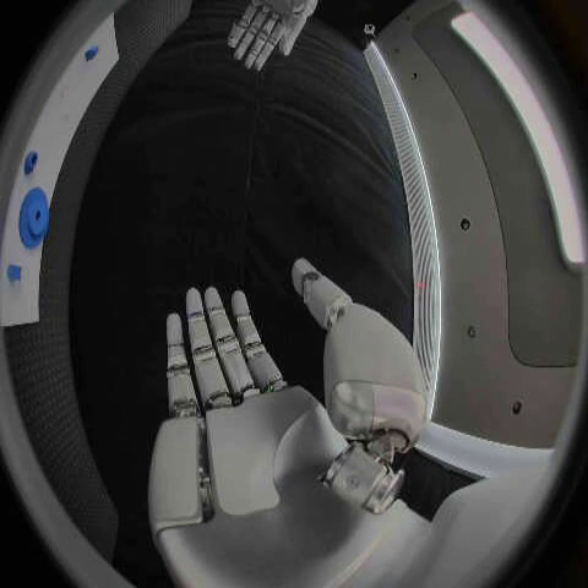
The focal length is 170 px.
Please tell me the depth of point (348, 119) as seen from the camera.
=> about 38.6 inches
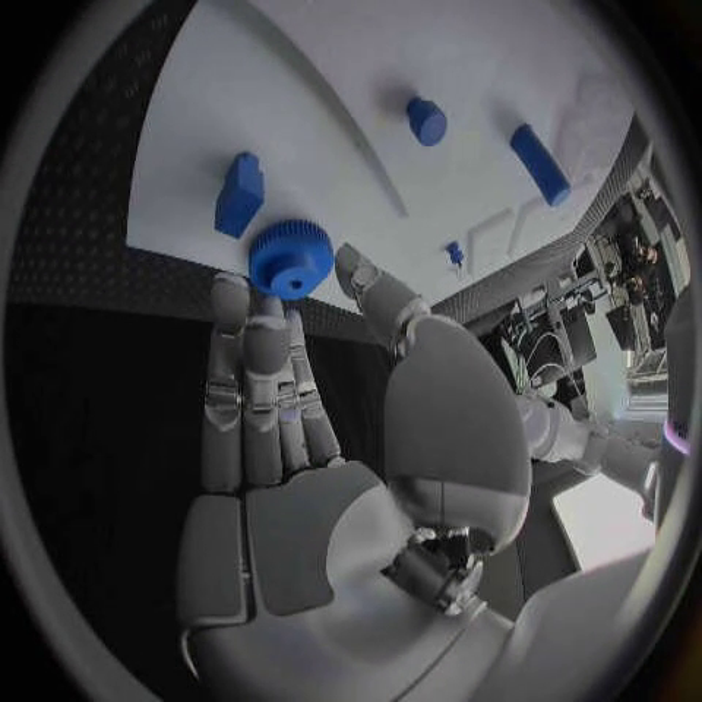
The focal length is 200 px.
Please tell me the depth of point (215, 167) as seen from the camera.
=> about 2.5 inches
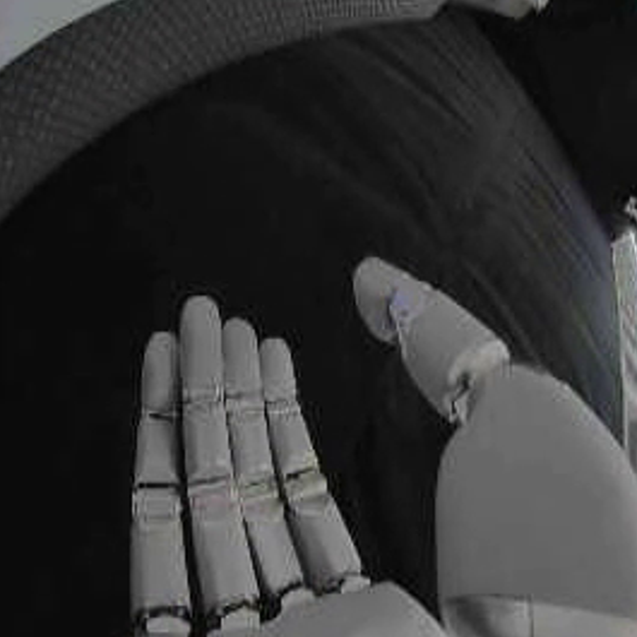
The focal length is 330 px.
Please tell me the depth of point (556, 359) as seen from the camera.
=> about 44.2 inches
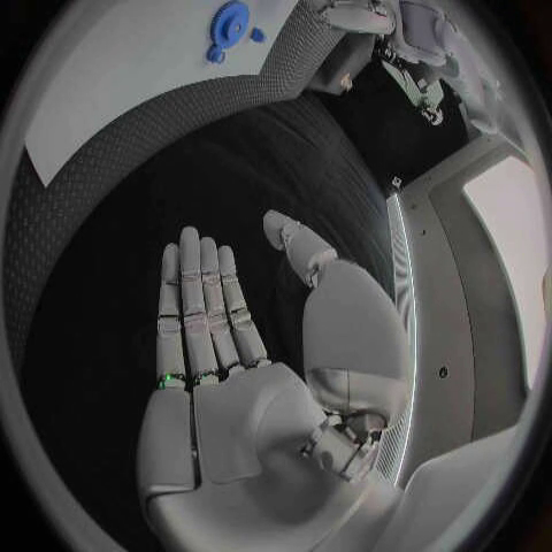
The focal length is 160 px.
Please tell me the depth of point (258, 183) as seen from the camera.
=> about 31.4 inches
